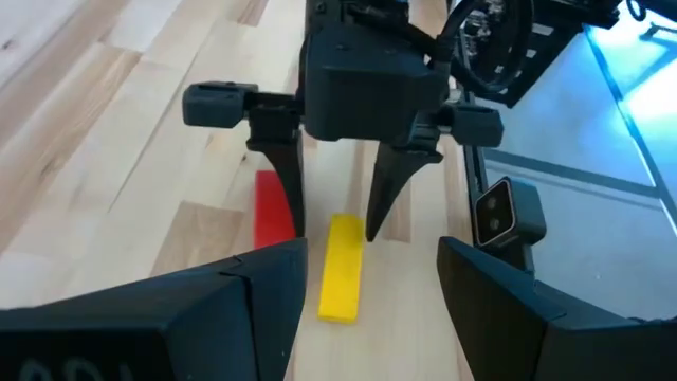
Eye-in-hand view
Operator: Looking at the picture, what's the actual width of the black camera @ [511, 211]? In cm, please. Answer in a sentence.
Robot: My estimate is 5.0 centimeters.
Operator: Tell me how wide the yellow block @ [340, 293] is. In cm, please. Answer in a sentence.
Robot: I'd estimate 2.5 centimeters.
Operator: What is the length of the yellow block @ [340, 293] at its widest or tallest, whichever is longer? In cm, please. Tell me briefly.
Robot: Best guess, 7.7 centimeters.
